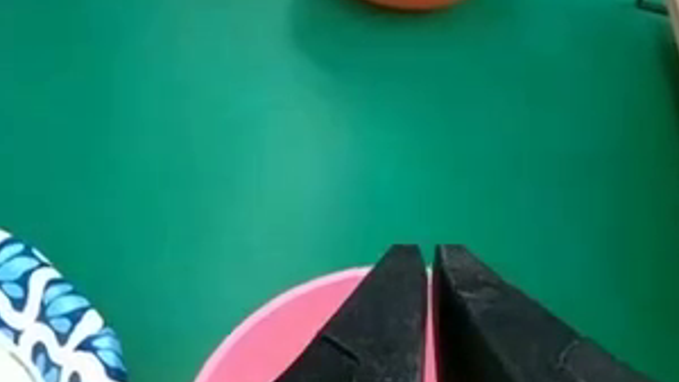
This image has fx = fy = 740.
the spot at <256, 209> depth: 36.0 cm
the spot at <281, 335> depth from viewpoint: 23.7 cm
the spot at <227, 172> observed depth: 37.5 cm
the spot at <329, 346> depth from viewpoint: 7.4 cm
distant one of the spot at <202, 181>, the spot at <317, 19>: the spot at <317, 19>
